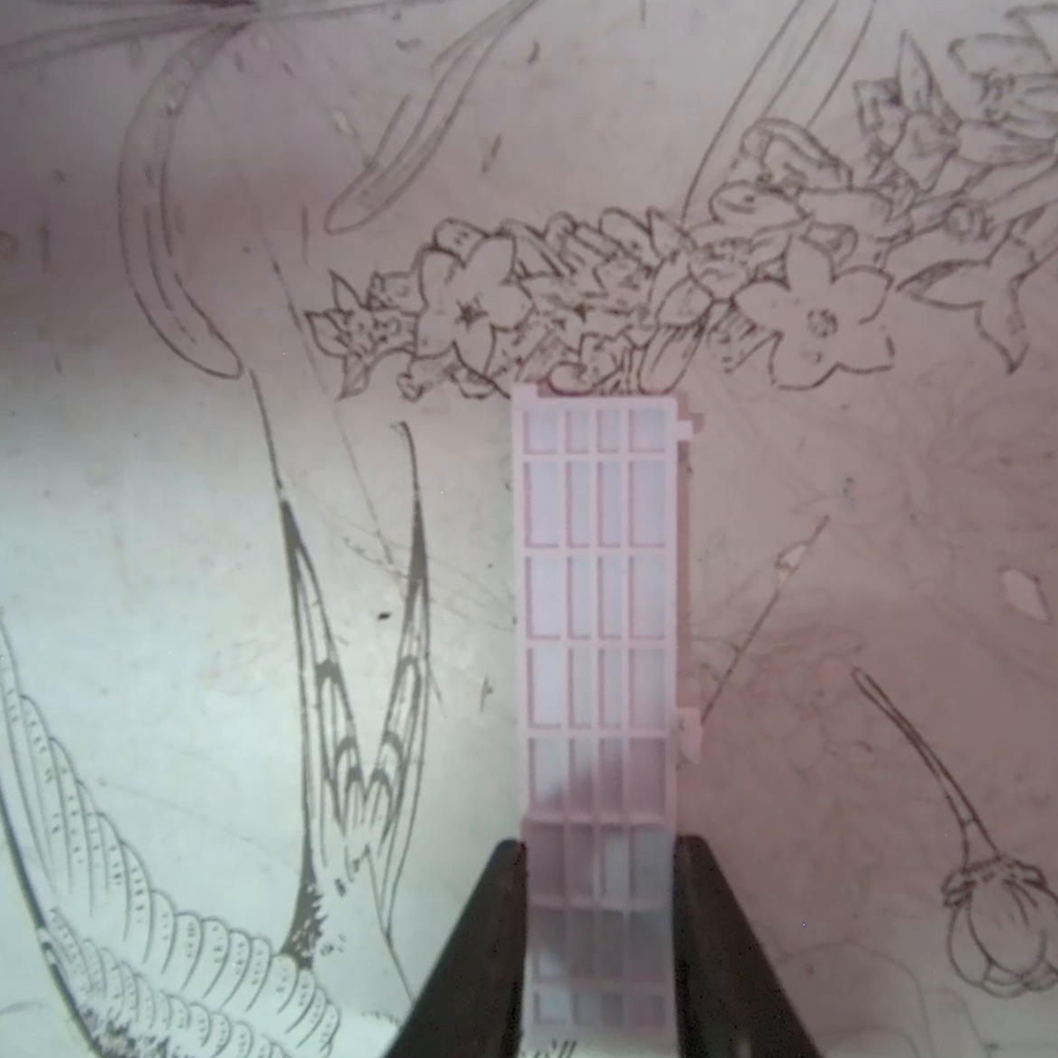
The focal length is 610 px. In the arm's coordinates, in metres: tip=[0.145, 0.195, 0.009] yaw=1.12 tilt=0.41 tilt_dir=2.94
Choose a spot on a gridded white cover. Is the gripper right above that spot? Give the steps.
Gridded white cover: at (597, 607)
Where the gripper would land: (603, 870)
Gap right in the image ≈ -0.002 m
Gap up in the image ≈ 0.040 m
Image right, in the arm's axes = (cos(yaw), sin(yaw)) = (cos(1.12), sin(1.12)) = (0.436, 0.900)
Image up, in the arm's axes = (-sin(yaw), cos(yaw)) = (-0.900, 0.436)
Move = gap right · image right + gap up · image up = -0.002 · (0.436, 0.900) + 0.040 · (-0.900, 0.436) = (-0.037, 0.016) m
Goal = tip + move = (0.145, 0.195) + (-0.037, 0.016) = (0.108, 0.211) m
Length of the move = √((-0.037)² + 0.016²) = 0.040 m
Lined up (within 0.02 m)? 0.040 ≥ 0.02, so no
